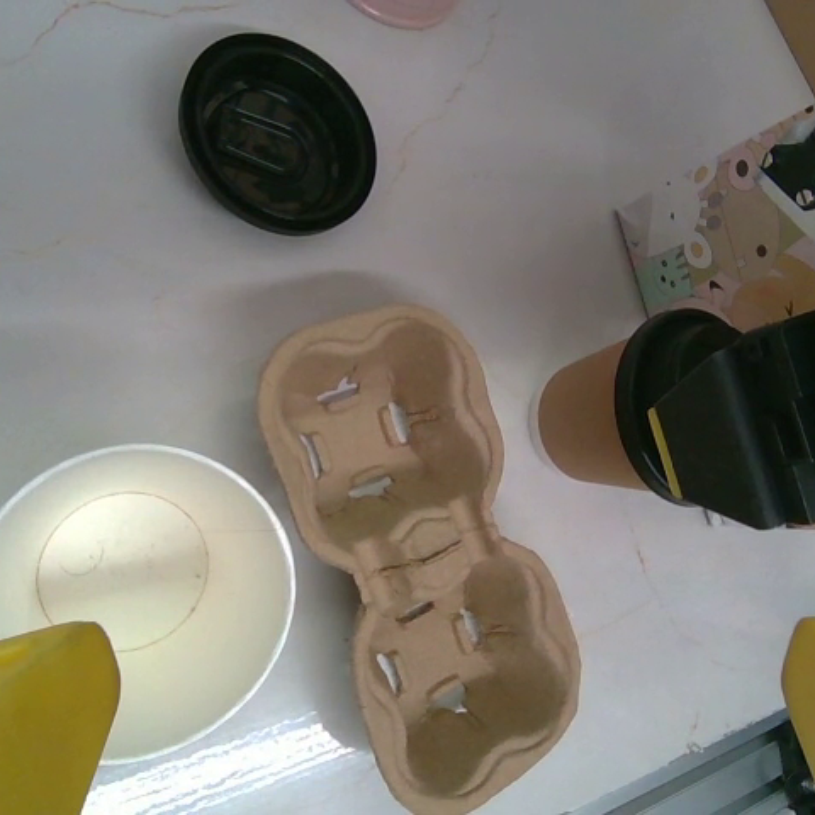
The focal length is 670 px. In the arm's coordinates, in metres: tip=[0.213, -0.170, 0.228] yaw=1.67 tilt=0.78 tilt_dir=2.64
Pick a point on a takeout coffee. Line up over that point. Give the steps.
Takeout coffee: at (579, 428)
Where the gripper would land: (203, 569)
Error right in the picture ≈ 0.163 m
Error up in the picture ≈ 0.062 m
Picture right, in the arm's axes = (cos(yaw), sin(yaw)) = (cos(1.67), sin(1.67)) = (-0.099, 0.995)
Picture up, in the arm's axes = (-sin(yaw), cos(yaw)) = (-0.995, -0.099)
Move = error right × picture right + error up × picture up = 0.163 × (-0.099, 0.995) + 0.062 × (-0.995, -0.099) = (-0.078, 0.156) m
Target = tip + move = (0.213, -0.170) + (-0.078, 0.156) = (0.135, -0.014) m
Distance to move = √((-0.078)² + 0.156²) = 0.174 m
Lined up to begin with (within 0.02 m)? 0.174 ≥ 0.02, so no
